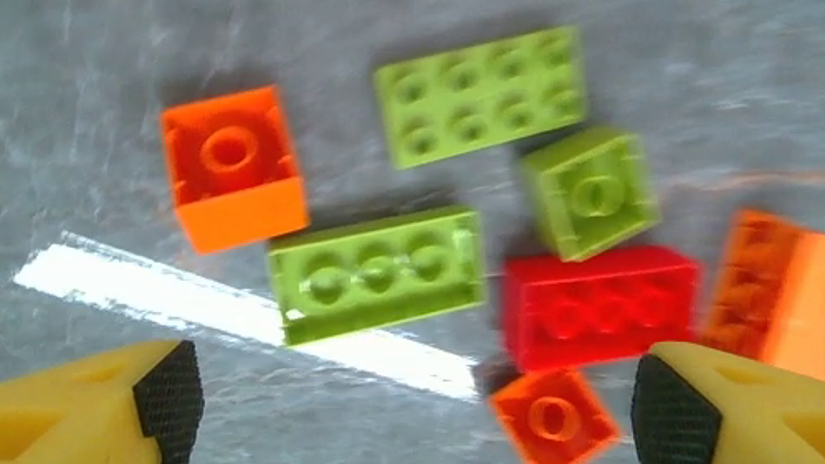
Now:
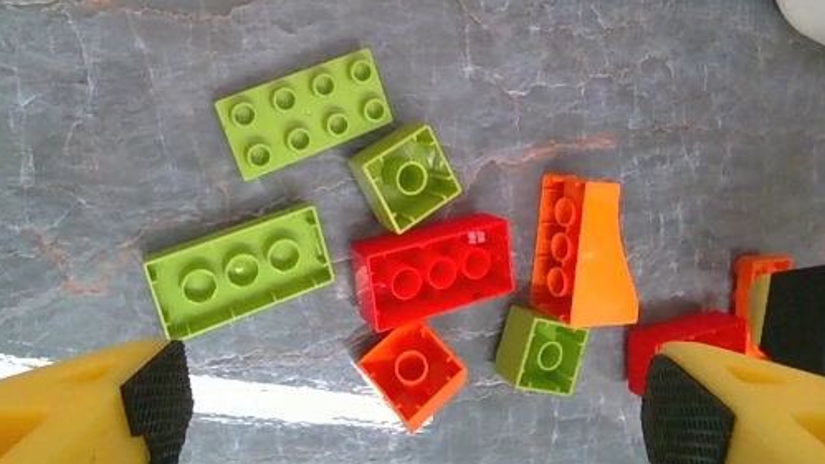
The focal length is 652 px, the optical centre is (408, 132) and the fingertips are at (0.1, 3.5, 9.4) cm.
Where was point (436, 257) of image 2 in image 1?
[607, 295]
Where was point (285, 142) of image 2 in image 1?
[451, 130]
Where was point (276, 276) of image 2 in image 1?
[415, 287]
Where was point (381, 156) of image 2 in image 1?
[565, 164]
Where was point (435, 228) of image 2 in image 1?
[611, 260]
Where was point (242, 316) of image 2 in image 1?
[370, 328]
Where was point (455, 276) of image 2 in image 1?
[626, 321]
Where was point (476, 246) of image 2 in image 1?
[657, 289]
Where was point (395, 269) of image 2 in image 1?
[557, 303]
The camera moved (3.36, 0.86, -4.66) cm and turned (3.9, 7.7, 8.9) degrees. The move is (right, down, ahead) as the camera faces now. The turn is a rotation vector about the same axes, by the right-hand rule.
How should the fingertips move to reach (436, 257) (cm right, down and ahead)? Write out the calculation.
In image 1: (607, 295)
Lens distortion: small
Without the rotation = (607, 295) rotated by (-3.9, -7.7, -8.9) degrees = (543, 311)
Shift in x = 543 − 436 = 107 px
Pixels from centre = 543 − 408 = 135 px
Depth = (focal length × move right − pixels from centre × move ahead) / shift = (652 × 3.36 − 135 × (-4.66)) / 107 = (2190.72 − (-629.1)) / 107 = 2819.82 / 107 = 26.4 cm
Right of the camera = (x − centre x) × depth / focal length = (436 − 408) × 26.4 / 652 = 1.1 cm
Down from the camera = (y − centre y) × depth / focal length = (257 − 132) × 26.4 / 652 = 5.1 cm
Offset = (right, down, depth) − fingertips = (1.1, 5.1, 26.4) − (0.1, 3.5, 9.4) = (1.0, 1.6, 17.0) cm
Between the fingers? no
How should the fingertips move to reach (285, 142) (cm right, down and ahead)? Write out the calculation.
In image 1: (451, 130)
Lens distortion: small
Without the rotation = (451, 130) rotated by (-3.9, -7.7, -8.9) degrees = (366, 174)
Shift in x = 366 − 285 = 81 px
Pixels from centre = 366 − 408 = -42 px
Depth = (focal length × move right − pixels from centre × move ahead) / shift = (652 × 3.36 − (-42) × (-4.66)) / 81 = (2190.72 − 195.72) / 81 = 1995 / 81 = 24.6 cm
Right of the camera = (x − centre x) × depth / focal length = (285 − 408) × 24.6 / 652 = -4.6 cm
Down from the camera = (y − centre y) × depth / focal length = (142 − 132) × 24.6 / 652 = 0.4 cm
Offset = (right, down, depth) − fingertips = (-4.6, 0.4, 24.6) − (0.1, 3.5, 9.4) = (-4.7, -3.1, 15.2) cm
Between the fingers? no
